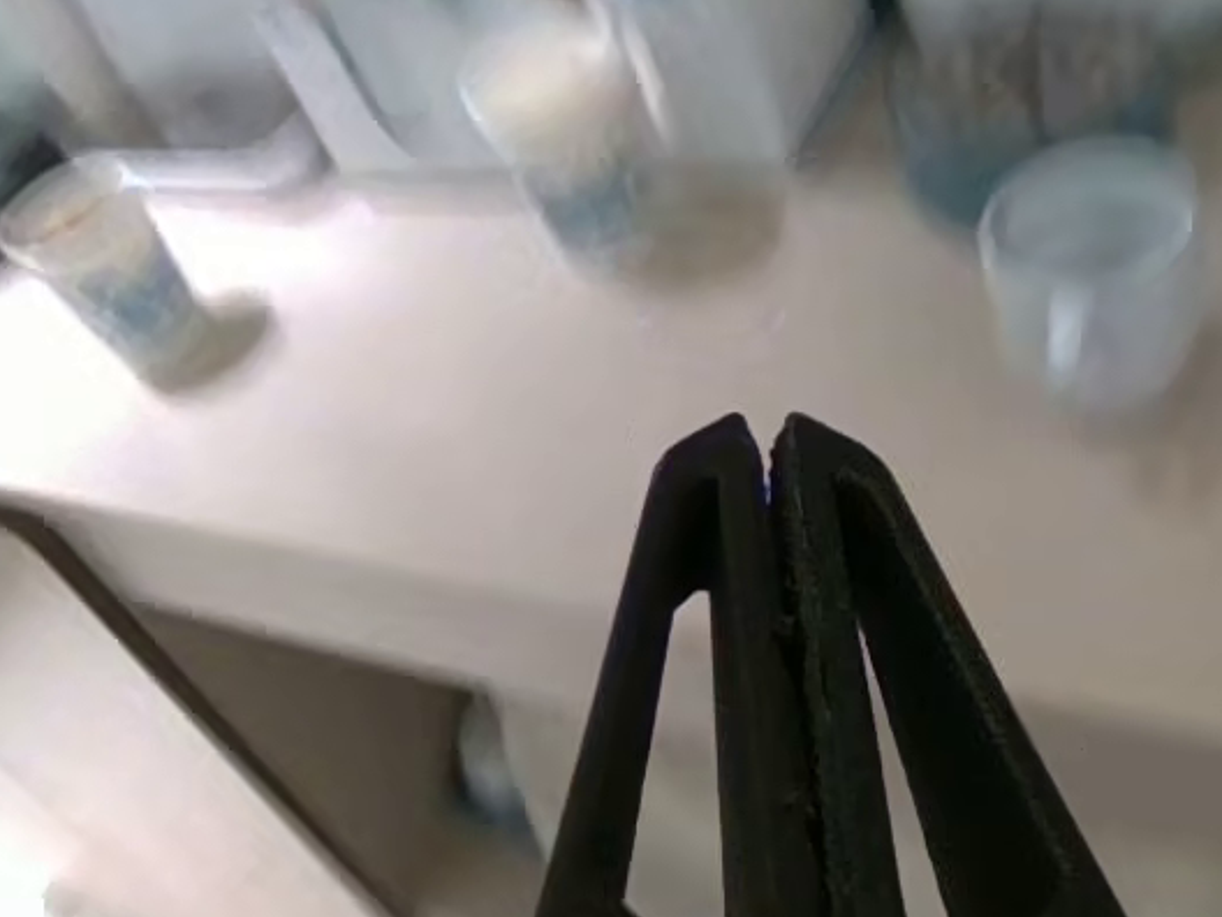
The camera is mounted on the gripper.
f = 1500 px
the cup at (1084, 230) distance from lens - 0.553 meters
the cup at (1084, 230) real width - 0.074 meters
